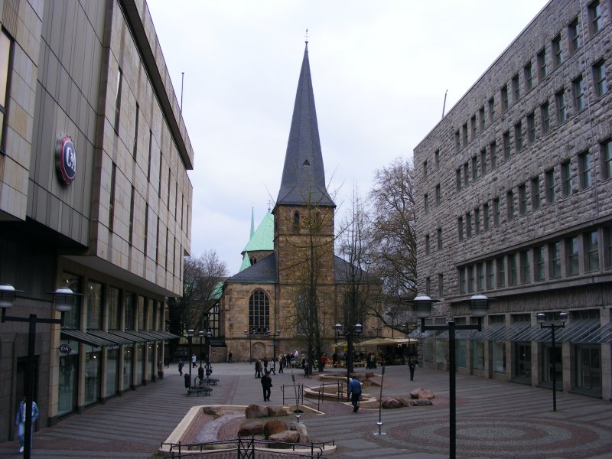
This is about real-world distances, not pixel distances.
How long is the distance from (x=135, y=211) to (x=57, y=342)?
8.55 metres

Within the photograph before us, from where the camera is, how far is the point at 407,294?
64188mm

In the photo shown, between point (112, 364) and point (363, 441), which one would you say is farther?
point (112, 364)

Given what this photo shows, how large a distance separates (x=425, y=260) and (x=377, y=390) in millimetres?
18628

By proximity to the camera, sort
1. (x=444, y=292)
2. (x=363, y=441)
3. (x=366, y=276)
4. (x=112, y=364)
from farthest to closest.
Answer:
1. (x=366, y=276)
2. (x=444, y=292)
3. (x=112, y=364)
4. (x=363, y=441)

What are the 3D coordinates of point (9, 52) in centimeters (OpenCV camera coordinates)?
(-641, -383, 1403)

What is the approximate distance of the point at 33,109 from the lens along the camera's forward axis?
15.4 metres

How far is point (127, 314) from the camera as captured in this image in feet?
113

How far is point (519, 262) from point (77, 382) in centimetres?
2203

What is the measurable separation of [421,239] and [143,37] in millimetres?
29517

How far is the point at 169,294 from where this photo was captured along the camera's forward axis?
4556cm

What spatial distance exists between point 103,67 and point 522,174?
828 inches

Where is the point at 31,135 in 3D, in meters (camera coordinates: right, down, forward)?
(-6.56, -2.24, 15.53)

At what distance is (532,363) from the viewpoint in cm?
3175

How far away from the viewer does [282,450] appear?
1556 cm

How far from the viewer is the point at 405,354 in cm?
6775

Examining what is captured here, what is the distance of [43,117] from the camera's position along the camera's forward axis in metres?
16.9

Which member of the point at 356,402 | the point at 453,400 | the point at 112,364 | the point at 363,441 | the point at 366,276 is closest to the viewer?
the point at 453,400

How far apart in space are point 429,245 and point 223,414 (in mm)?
28458

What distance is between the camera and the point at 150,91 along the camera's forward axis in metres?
32.7

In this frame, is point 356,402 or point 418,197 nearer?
point 356,402

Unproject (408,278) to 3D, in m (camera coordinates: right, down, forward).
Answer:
(9.97, 4.78, 62.88)

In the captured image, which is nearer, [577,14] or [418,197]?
[577,14]
